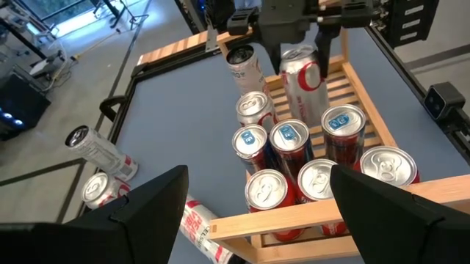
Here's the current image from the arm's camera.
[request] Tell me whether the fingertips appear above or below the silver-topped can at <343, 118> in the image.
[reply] below
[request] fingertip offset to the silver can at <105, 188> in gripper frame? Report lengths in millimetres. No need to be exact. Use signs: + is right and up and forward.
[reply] -242, -175, 260
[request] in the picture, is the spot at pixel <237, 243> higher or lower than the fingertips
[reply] lower
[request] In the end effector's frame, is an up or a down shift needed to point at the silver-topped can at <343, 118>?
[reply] down
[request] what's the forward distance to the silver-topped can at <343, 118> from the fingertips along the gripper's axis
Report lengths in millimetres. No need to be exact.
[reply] 198
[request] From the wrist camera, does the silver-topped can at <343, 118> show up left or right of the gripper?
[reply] right
